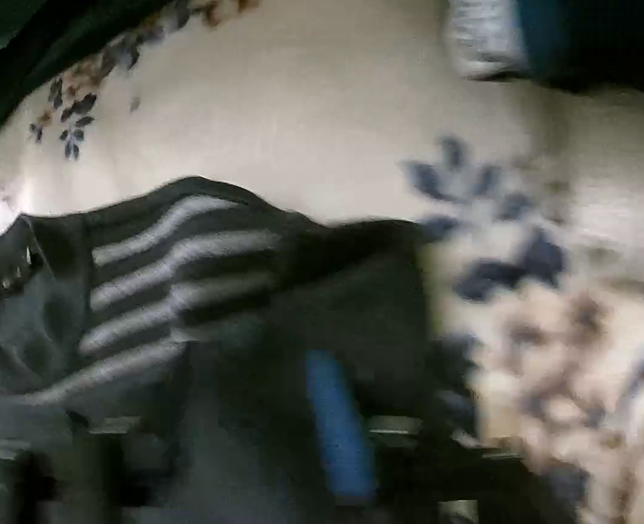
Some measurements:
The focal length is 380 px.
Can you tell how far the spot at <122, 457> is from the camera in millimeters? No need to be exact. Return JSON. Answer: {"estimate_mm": 70}
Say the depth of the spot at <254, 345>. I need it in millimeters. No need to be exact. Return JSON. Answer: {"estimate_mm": 133}
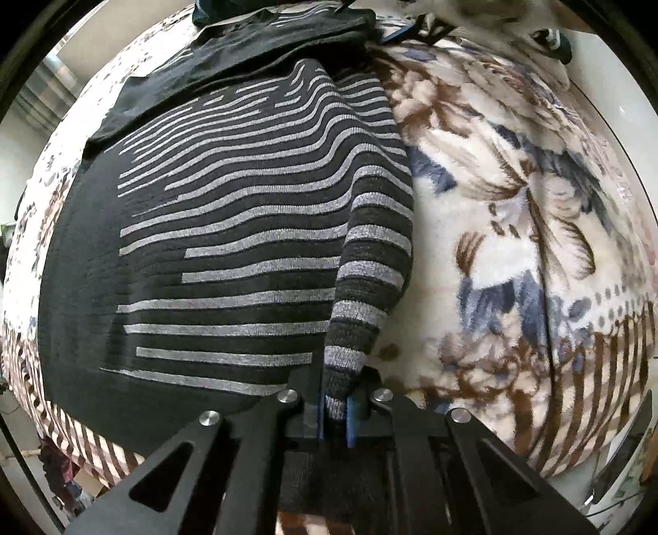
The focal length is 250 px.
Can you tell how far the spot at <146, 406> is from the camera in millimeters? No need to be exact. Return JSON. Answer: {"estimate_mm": 122}
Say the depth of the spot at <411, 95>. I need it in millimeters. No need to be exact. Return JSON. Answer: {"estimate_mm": 171}
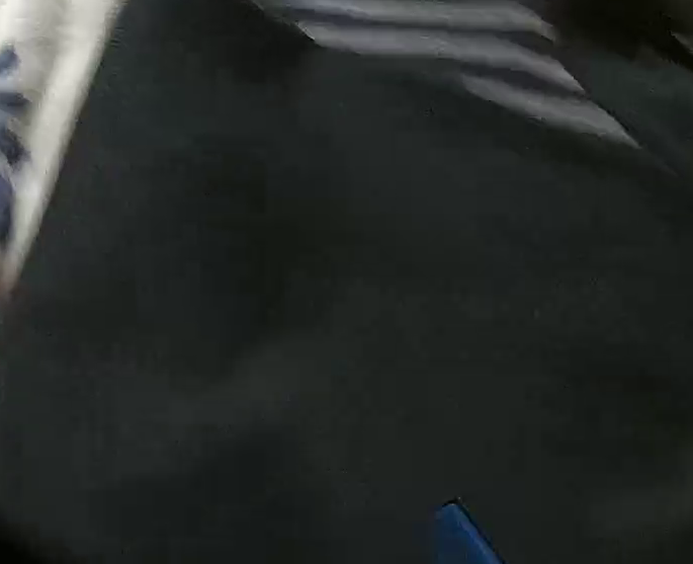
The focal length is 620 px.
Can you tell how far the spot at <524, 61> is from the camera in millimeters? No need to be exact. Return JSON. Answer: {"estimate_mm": 246}
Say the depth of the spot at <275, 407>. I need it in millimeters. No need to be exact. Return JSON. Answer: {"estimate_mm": 167}
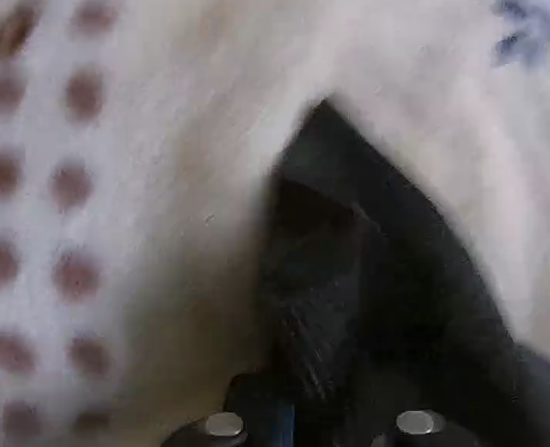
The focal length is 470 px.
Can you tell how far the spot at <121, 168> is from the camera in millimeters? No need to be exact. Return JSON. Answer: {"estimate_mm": 106}
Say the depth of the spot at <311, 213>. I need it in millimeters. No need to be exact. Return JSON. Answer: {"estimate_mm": 113}
